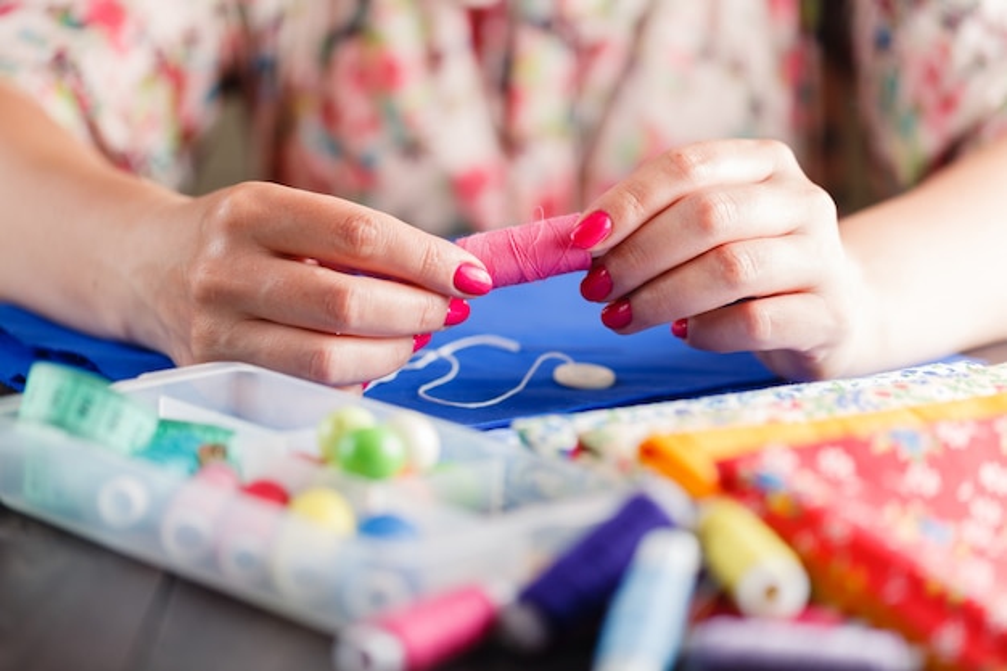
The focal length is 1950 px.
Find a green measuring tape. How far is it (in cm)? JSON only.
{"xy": [86, 407], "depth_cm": 70.0}
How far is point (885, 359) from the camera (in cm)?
93.0
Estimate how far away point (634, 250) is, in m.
0.84
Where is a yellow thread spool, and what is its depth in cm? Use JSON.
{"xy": [752, 560], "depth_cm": 62.4}
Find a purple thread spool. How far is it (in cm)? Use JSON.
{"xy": [581, 578], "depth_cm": 61.1}
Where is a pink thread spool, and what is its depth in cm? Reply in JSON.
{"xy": [528, 251], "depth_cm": 83.6}
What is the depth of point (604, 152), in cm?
124.3
